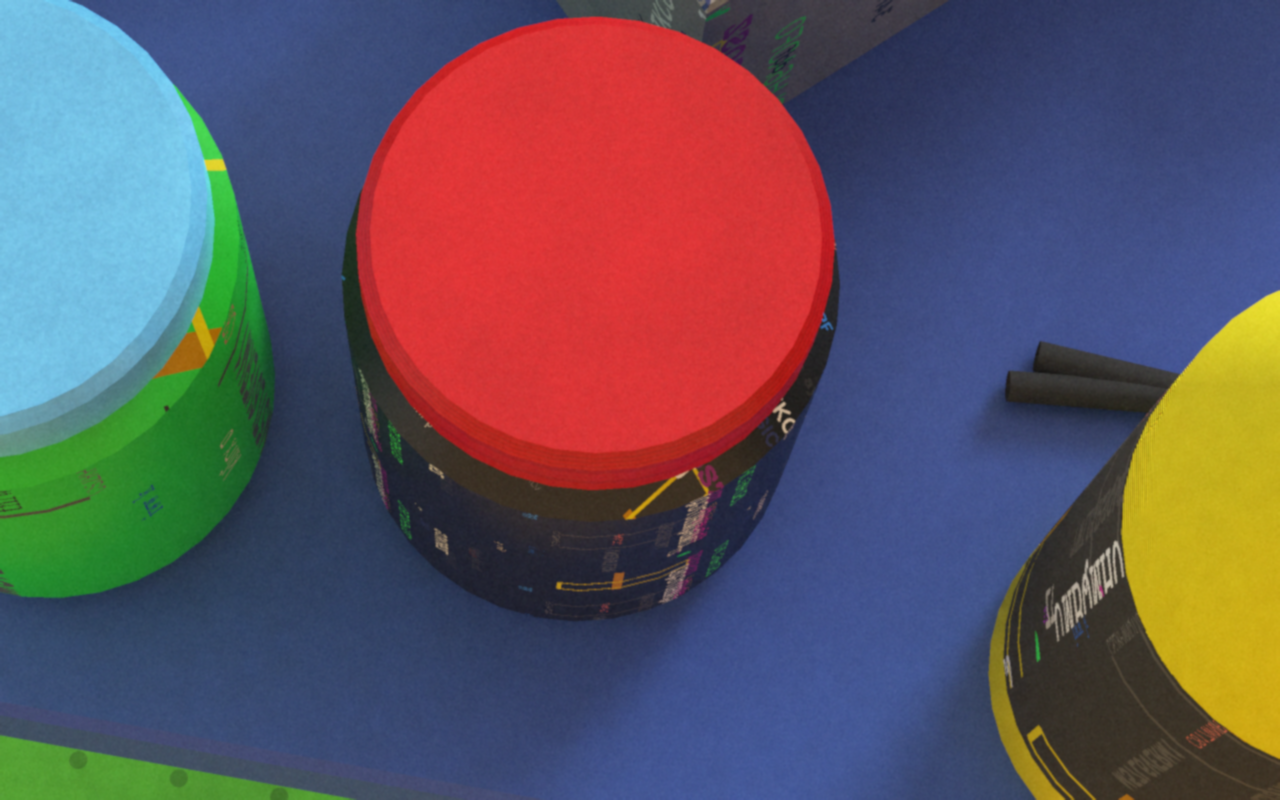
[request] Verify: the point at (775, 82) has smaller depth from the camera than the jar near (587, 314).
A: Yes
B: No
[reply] B
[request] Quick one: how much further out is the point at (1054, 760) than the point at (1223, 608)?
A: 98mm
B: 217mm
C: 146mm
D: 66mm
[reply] A
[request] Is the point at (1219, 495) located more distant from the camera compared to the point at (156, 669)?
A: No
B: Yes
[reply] A
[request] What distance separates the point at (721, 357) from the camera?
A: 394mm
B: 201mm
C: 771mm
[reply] A
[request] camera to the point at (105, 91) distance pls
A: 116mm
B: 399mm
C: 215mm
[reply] B
